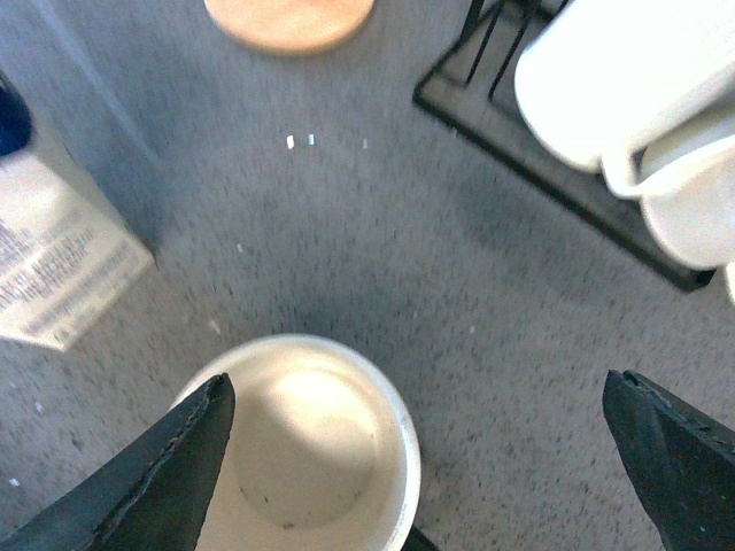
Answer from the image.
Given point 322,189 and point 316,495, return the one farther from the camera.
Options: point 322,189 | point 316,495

point 322,189

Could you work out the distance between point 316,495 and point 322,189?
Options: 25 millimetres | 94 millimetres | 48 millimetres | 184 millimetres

184 millimetres

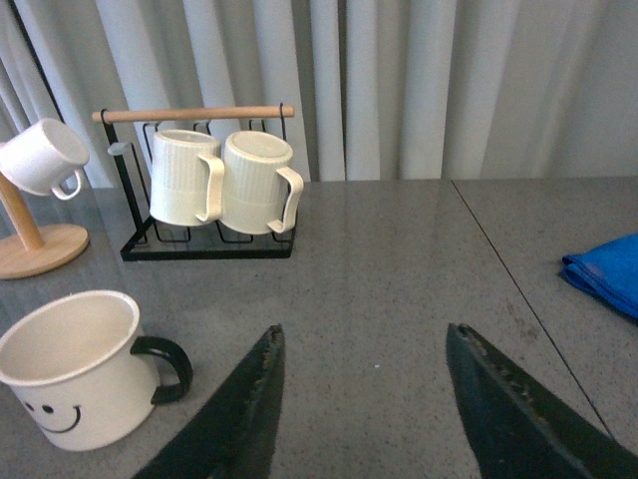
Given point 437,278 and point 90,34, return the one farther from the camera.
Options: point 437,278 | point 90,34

point 90,34

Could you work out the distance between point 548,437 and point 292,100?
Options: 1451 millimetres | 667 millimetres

667 millimetres

